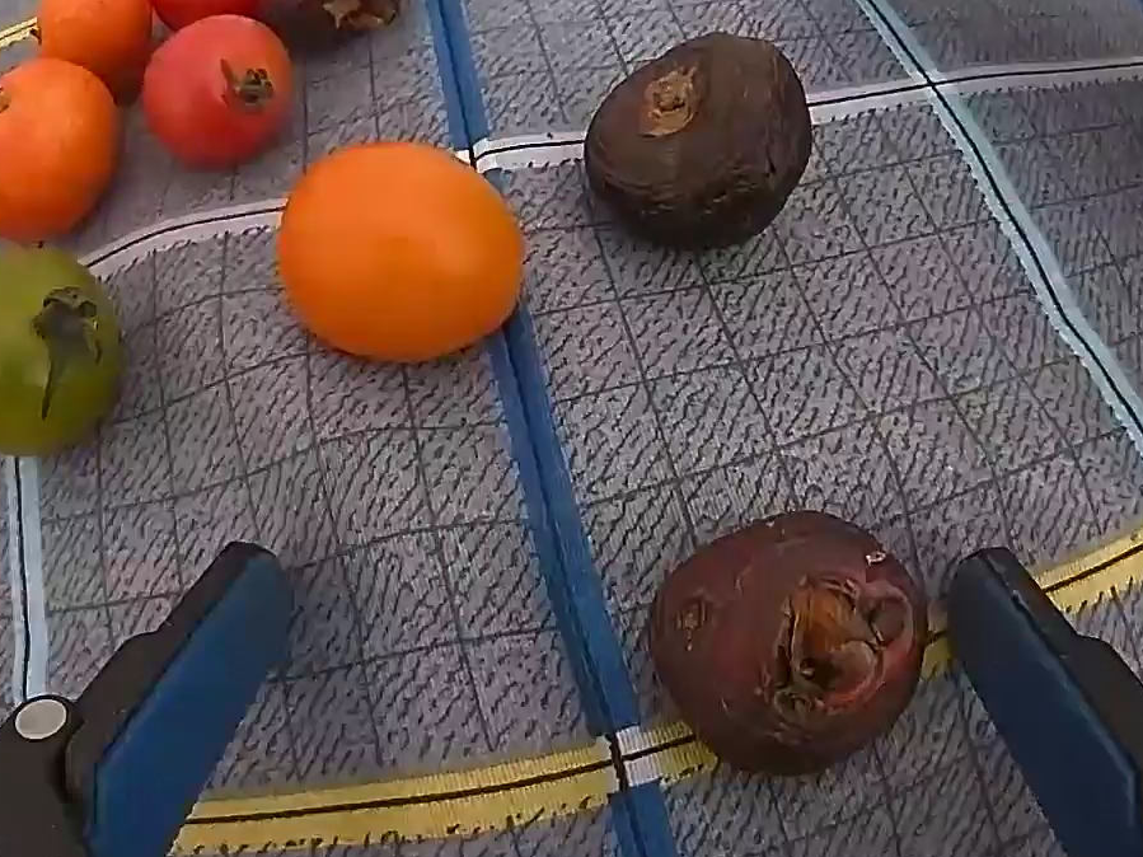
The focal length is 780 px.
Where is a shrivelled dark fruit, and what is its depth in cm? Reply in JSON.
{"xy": [699, 146], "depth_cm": 11.5}
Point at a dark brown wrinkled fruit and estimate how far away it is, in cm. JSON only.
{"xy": [785, 635], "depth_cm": 8.7}
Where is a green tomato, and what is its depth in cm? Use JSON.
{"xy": [28, 347], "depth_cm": 9.6}
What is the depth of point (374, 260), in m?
0.10
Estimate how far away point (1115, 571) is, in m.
0.10
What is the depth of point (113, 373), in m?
0.11
